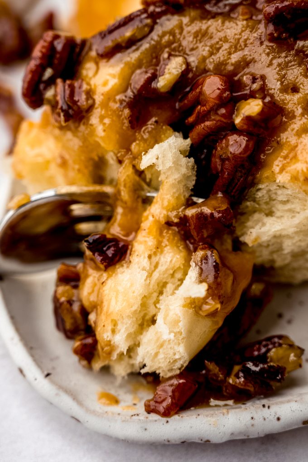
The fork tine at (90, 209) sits 179 mm from the camera.
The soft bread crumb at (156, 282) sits 158 mm from the camera.
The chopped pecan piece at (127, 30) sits 160 mm from the camera.
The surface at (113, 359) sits 164 mm from the camera.
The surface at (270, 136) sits 150 mm from the camera.
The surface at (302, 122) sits 148 mm from the camera.
